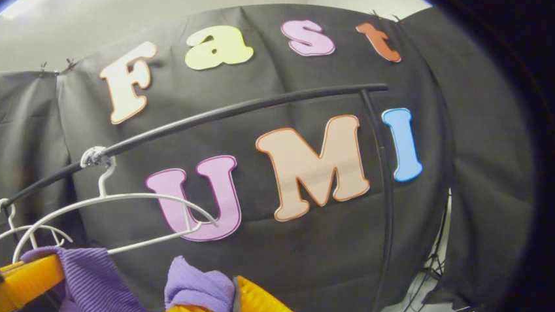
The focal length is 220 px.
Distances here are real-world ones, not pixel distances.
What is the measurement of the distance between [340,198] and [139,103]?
775 millimetres

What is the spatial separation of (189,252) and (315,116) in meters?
0.654

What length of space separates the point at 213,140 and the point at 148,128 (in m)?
0.232

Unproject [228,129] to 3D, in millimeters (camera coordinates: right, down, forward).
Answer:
(-146, -96, 626)

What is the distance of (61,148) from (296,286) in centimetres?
98.6

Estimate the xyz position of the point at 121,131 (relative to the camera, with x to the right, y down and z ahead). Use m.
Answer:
(-0.529, -0.127, 0.578)

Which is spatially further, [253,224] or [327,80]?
[327,80]

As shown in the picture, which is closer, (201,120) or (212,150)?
(201,120)

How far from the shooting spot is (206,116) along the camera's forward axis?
0.292 metres

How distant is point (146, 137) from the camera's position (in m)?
0.269

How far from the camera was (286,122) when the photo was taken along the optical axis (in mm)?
647

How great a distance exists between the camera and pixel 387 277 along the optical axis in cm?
66.0

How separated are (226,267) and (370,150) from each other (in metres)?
0.670

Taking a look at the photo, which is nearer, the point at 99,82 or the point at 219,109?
the point at 219,109

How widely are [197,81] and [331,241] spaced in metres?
0.764

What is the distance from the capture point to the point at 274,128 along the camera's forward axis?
639 millimetres

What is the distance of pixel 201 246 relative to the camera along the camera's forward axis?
1.906 feet

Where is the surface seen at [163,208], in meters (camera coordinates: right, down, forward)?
(-0.360, 0.185, 0.570)

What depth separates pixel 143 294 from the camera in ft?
1.568

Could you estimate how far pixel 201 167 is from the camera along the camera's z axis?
60.7cm

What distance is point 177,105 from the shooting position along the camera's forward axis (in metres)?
0.620
